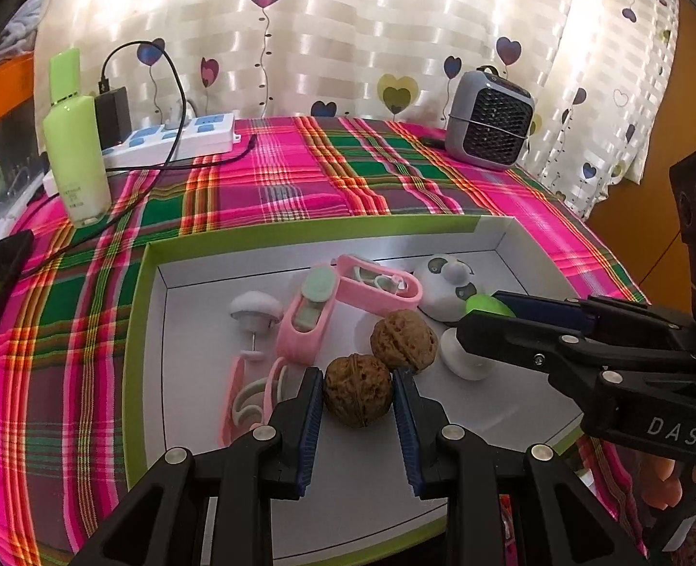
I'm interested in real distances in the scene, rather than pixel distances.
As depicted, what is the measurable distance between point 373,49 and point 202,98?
0.272 metres

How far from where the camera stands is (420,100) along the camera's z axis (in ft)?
1.445

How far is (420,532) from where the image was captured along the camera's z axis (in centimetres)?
6.4

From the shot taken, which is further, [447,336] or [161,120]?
[161,120]

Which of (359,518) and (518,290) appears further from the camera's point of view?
(518,290)

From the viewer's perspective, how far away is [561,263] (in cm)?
23.5

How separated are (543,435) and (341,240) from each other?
0.159 meters

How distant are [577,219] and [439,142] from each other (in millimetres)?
236

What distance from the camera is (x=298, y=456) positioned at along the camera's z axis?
70mm

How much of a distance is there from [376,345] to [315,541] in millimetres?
89

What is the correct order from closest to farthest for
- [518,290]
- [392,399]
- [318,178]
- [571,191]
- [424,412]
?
[424,412]
[392,399]
[518,290]
[318,178]
[571,191]

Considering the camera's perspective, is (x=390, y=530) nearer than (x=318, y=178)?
Yes

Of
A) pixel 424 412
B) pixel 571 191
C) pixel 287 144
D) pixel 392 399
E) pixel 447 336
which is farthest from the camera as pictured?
pixel 571 191

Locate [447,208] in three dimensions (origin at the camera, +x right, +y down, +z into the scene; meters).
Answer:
(0.087, -0.067, 0.249)

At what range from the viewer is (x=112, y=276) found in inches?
5.85

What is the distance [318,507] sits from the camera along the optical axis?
9.1 centimetres

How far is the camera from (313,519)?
3.44 inches

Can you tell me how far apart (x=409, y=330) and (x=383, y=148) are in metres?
0.279

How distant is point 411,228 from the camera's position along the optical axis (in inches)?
6.90

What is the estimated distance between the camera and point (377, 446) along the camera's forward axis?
11.2 centimetres

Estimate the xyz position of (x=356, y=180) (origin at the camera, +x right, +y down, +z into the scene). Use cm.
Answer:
(0.8, -9.3, 25.8)

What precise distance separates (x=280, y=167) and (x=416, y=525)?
281 millimetres

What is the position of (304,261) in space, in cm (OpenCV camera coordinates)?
(-2.5, -1.2, 16.8)
